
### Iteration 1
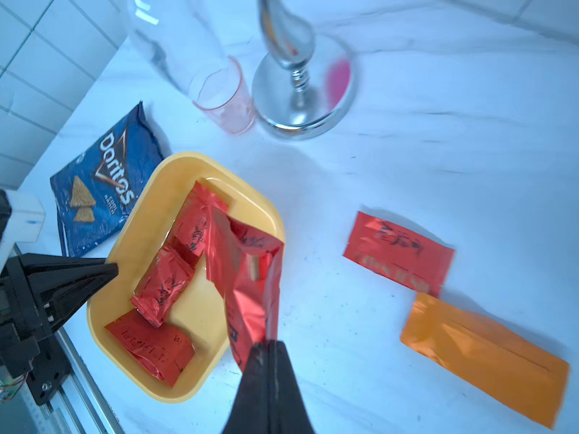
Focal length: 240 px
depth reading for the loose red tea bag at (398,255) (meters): 0.276
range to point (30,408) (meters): 0.346
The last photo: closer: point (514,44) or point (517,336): point (517,336)

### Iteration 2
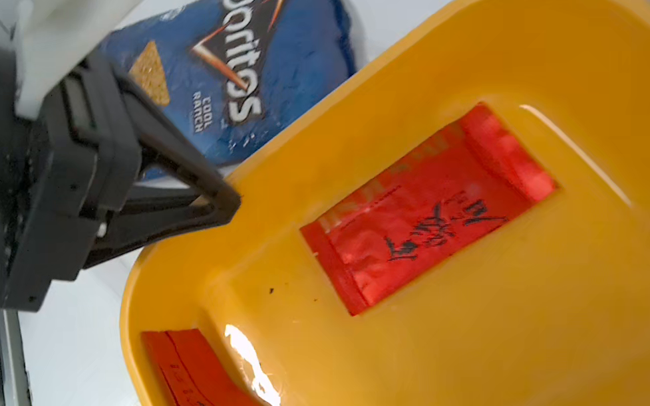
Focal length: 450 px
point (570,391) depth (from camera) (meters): 0.230

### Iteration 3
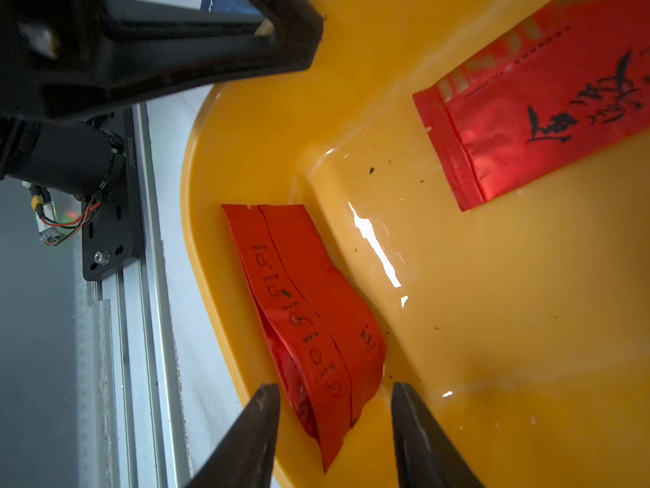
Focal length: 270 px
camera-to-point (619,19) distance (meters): 0.089
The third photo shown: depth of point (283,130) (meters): 0.138
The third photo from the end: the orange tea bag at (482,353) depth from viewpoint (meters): 0.242
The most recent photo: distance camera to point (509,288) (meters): 0.118
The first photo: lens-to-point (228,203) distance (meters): 0.298
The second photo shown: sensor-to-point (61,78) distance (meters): 0.138
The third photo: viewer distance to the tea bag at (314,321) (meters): 0.119
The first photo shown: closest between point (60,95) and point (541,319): point (541,319)
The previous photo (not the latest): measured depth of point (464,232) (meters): 0.247
